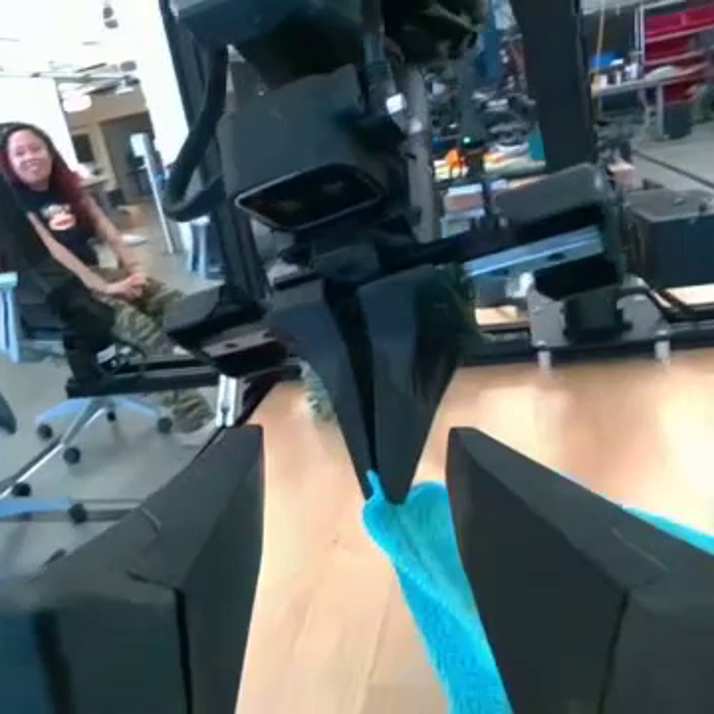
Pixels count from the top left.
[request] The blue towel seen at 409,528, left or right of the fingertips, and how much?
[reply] Should be 24 mm to the right.
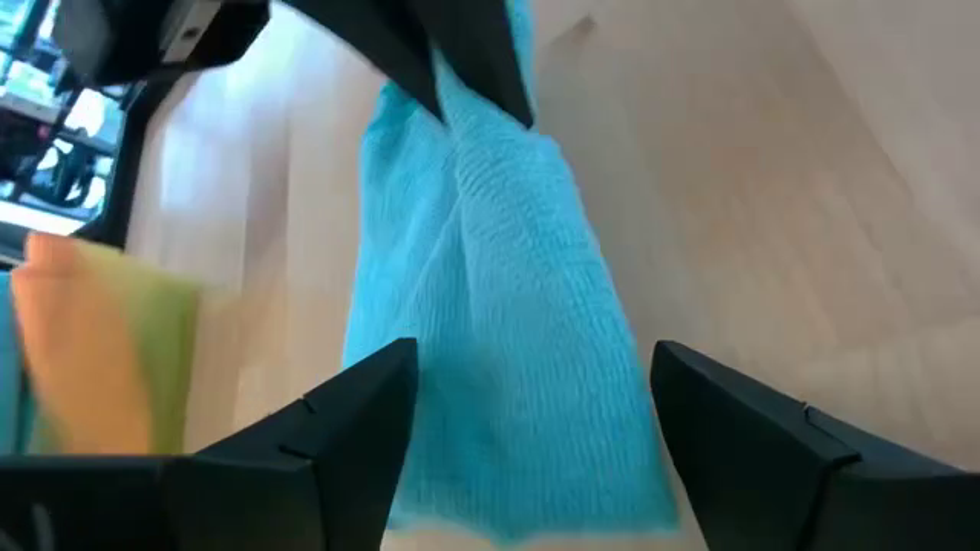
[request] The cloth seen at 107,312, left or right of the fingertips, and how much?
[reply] Should be 231 mm to the left.
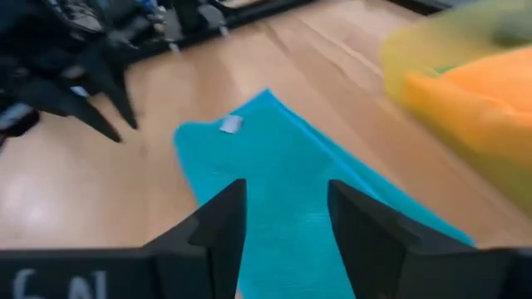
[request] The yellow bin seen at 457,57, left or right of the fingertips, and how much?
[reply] Should be 222 mm to the right.
